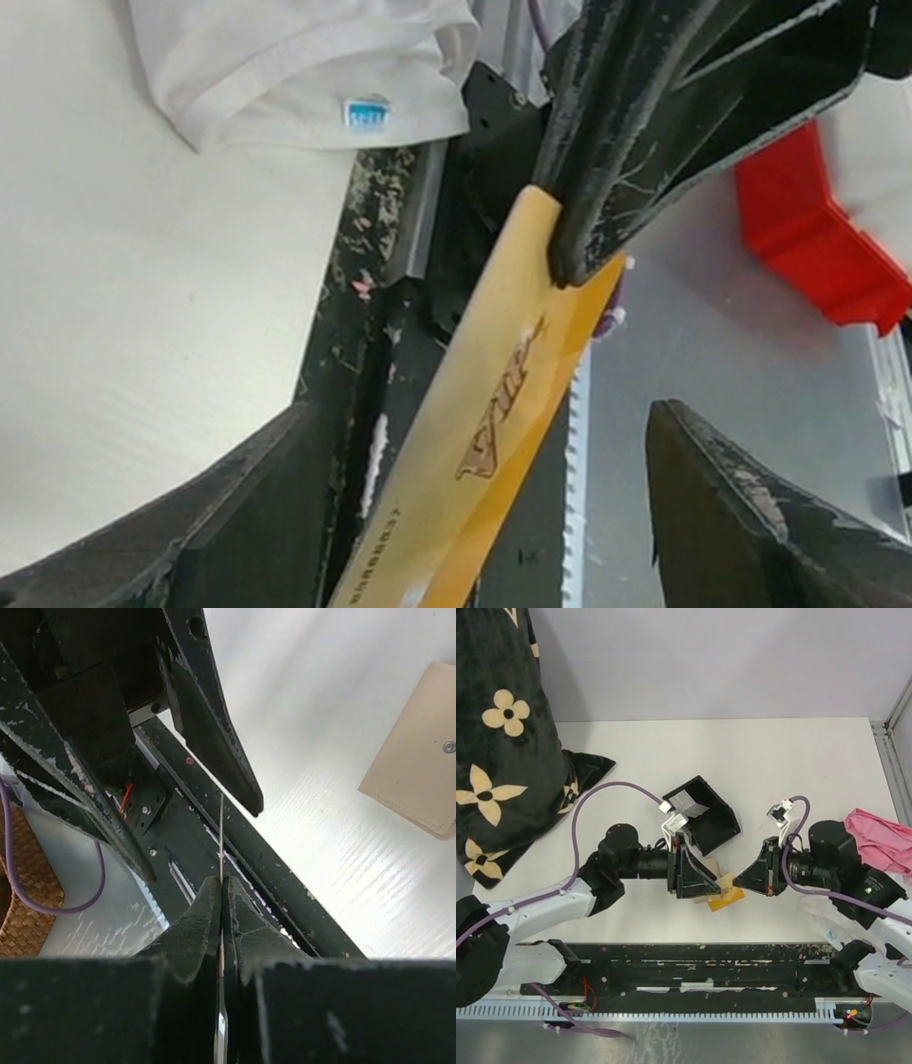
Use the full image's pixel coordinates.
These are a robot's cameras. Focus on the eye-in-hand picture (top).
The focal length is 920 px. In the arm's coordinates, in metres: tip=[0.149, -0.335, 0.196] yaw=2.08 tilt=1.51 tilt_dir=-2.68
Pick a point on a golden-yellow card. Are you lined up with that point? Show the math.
Golden-yellow card: at (475, 420)
Where the gripper would land if lowered straight down: (449, 428)
Offset right in the picture ≈ 0.005 m
Offset up in the picture ≈ 0.002 m
Picture right, in the arm's axes = (cos(yaw), sin(yaw)) = (cos(2.08), sin(2.08)) = (-0.487, 0.873)
Picture up, in the arm's axes = (-sin(yaw), cos(yaw)) = (-0.873, -0.487)
Move = offset right * picture right + offset up * picture up = 0.005 * (-0.487, 0.873) + 0.002 * (-0.873, -0.487) = (-0.004, 0.003) m
New position = tip + move = (0.149, -0.335) + (-0.004, 0.003) = (0.145, -0.332) m
Length of the move = sqrt((-0.004)^2 + 0.003^2) = 0.005 m
Lined up (within 0.02 m)? 0.005 < 0.02, so yes
